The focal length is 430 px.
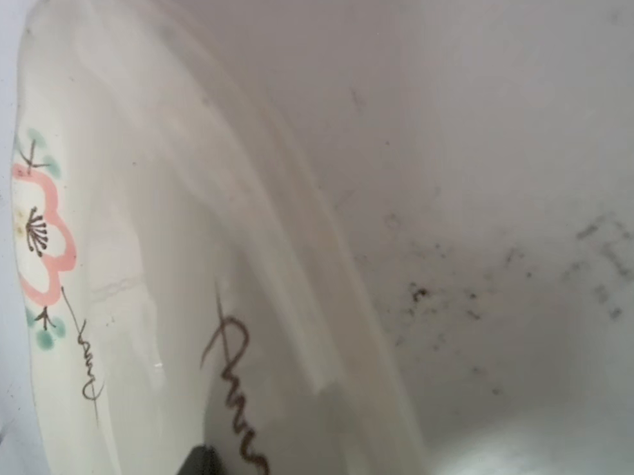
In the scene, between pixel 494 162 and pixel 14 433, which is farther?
pixel 14 433

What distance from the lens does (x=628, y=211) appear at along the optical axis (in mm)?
84

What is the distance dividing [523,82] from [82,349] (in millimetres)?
155

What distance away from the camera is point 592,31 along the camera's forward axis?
81mm

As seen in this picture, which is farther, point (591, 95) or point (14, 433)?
point (14, 433)

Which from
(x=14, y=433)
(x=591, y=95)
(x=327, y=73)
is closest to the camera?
(x=591, y=95)

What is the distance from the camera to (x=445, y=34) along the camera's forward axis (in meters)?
0.092

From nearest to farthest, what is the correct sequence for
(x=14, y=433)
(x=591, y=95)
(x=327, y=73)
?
(x=591, y=95) < (x=327, y=73) < (x=14, y=433)

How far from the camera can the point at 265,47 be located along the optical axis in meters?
0.111

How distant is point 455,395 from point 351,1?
0.090m

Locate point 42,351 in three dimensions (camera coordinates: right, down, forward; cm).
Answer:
(-10.8, 4.2, 16.7)

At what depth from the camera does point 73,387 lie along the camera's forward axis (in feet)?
0.522

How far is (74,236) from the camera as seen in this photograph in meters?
0.144

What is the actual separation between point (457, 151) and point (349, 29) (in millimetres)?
37

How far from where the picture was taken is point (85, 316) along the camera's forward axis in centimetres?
14.7

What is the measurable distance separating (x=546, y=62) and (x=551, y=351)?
55mm

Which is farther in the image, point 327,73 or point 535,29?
point 327,73

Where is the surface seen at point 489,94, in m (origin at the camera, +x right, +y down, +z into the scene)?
(0.035, -0.028, 0.090)

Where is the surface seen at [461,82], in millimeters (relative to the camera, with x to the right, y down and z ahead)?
(30, -31, 92)

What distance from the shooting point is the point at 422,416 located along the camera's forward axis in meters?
0.111

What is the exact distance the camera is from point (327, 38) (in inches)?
4.08

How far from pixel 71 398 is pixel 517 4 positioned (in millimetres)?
180

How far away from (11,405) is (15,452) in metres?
0.025
